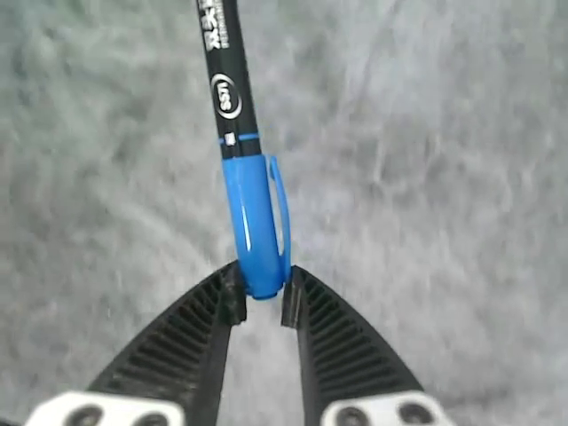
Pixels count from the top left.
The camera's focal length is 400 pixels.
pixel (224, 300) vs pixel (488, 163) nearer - Pixel (224, 300)
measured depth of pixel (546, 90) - 0.163 metres
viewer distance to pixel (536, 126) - 0.169 metres
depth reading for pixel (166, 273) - 0.193 metres
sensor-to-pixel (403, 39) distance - 0.157 metres
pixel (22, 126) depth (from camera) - 0.163 metres
